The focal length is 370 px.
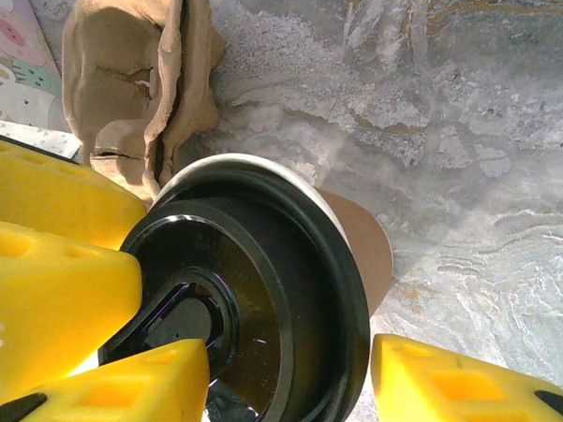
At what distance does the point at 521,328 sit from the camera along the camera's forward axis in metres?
0.151

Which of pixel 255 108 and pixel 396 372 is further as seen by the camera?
pixel 255 108

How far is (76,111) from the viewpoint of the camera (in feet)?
0.758

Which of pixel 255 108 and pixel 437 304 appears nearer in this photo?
pixel 437 304

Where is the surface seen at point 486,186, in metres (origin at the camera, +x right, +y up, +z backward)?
(0.090, 0.011, -0.159)

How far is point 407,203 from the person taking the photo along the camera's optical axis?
17.7cm

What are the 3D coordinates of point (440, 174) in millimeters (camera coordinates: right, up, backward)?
(74, 17, -169)

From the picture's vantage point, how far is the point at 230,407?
97mm

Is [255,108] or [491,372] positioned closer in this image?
[491,372]

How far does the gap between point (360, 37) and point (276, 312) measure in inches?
6.36

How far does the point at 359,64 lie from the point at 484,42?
0.190 ft

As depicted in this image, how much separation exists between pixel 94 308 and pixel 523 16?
190mm

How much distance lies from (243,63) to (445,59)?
0.120 m

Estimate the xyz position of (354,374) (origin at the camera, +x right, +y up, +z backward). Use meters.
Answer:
(0.018, -0.040, -0.088)

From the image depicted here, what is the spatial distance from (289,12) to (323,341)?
7.59 inches

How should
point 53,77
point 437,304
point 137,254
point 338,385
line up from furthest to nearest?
point 53,77
point 437,304
point 137,254
point 338,385

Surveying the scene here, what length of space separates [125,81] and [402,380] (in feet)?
0.807

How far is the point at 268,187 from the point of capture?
100 mm

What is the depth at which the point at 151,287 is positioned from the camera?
0.364 ft

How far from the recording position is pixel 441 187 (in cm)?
16.9

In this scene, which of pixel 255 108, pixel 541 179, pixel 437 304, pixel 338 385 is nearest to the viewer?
pixel 338 385

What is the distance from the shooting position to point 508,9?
0.509 ft

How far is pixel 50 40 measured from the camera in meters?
0.350
